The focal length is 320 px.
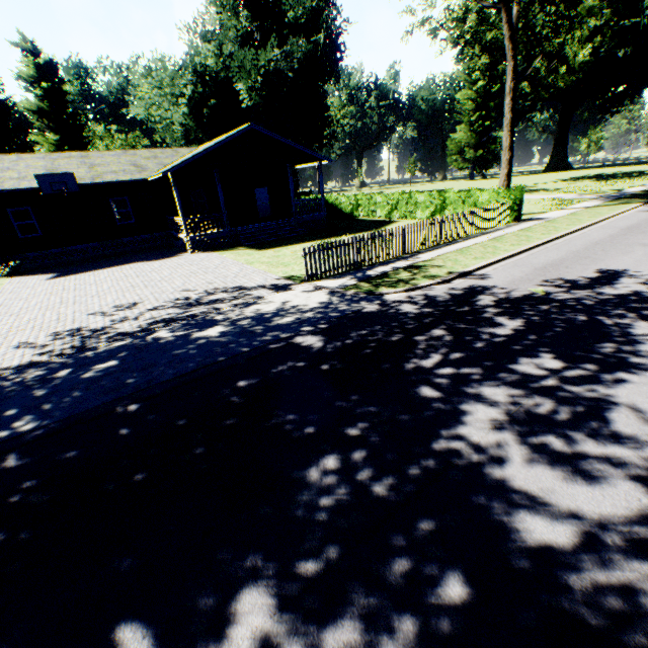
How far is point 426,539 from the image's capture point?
3.24 m

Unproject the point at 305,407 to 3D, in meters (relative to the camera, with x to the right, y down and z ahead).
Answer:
(-0.31, 1.36, 5.29)

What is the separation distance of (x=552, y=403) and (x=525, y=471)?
1527 mm

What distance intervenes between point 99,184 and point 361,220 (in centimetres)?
1817

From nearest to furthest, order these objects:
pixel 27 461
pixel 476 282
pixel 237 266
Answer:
pixel 27 461
pixel 476 282
pixel 237 266

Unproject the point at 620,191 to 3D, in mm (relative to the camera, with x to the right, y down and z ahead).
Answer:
(24051, -10731, 26312)

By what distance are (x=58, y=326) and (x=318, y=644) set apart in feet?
37.4

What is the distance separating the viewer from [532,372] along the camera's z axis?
5.57 meters

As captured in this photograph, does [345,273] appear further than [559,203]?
No

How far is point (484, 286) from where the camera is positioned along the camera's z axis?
973 centimetres

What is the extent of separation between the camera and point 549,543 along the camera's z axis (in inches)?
122

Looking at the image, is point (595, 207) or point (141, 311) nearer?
point (141, 311)

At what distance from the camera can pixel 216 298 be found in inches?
440

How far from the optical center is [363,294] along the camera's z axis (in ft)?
32.4

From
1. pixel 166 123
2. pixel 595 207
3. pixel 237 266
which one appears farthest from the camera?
pixel 166 123

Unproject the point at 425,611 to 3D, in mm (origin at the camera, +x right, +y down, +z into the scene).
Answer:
(854, 2409, 2719)

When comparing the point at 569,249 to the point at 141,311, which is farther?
the point at 569,249

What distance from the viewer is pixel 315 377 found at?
19.9ft

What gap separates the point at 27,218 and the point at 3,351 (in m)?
24.6

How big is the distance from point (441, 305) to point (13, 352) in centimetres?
1139

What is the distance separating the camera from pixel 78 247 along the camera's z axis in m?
20.4

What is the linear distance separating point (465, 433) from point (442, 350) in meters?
2.31

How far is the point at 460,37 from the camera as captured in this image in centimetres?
3950
